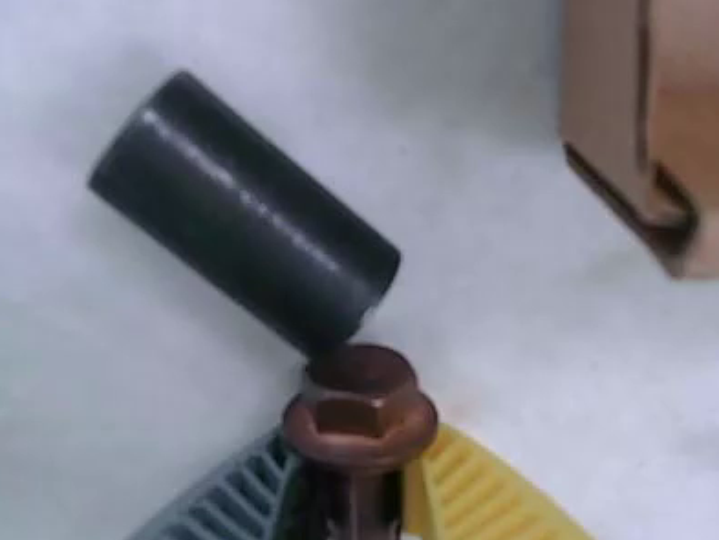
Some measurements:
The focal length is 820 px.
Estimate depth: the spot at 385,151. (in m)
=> about 0.125 meters
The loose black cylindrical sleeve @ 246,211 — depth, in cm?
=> about 11.2 centimeters
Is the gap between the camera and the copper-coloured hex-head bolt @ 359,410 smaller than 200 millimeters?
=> yes
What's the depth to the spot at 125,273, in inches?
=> about 5.2 inches
